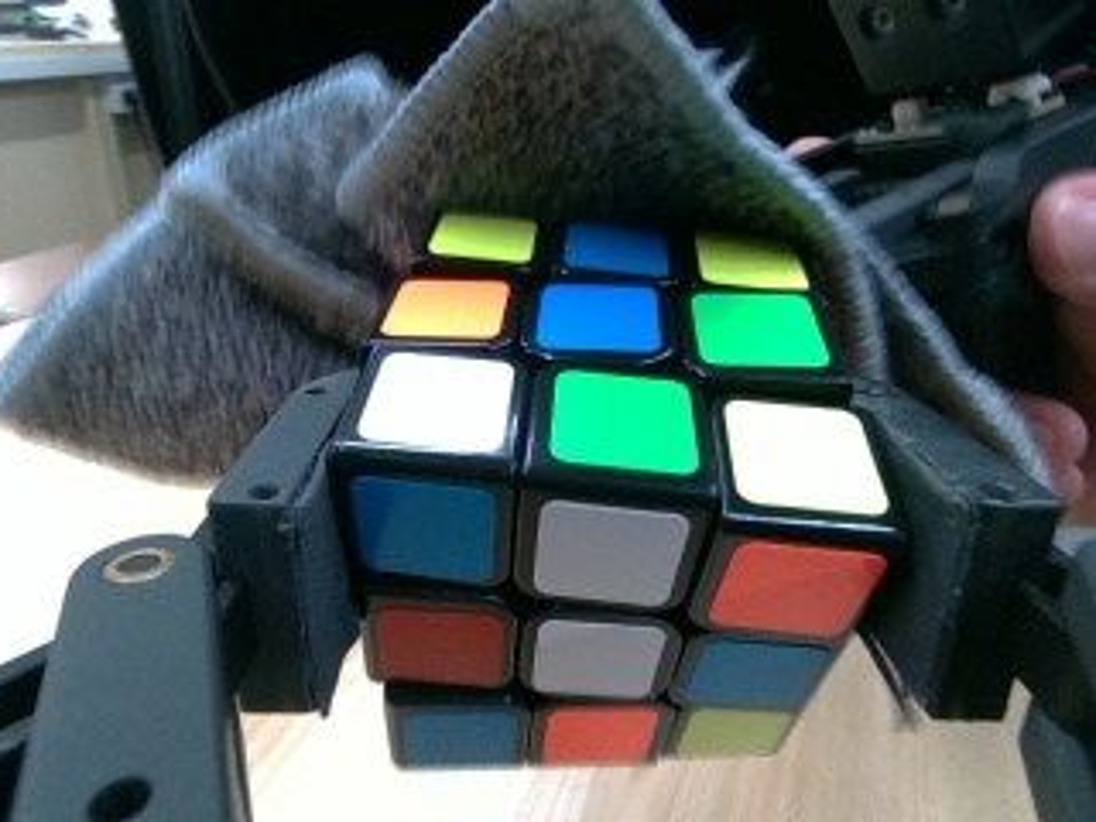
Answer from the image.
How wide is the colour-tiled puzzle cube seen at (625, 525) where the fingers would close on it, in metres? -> Something like 0.057 m.
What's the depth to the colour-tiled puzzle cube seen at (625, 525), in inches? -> That's 3.0 in.
